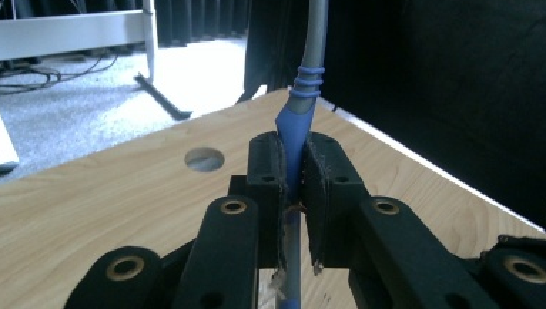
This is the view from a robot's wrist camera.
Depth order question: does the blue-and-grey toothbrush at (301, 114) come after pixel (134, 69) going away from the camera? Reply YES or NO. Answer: NO
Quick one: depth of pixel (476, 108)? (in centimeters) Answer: 109.8 cm
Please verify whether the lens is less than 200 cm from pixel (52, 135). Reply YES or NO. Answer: YES
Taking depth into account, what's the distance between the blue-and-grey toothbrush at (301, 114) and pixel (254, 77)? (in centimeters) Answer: 159.4 cm
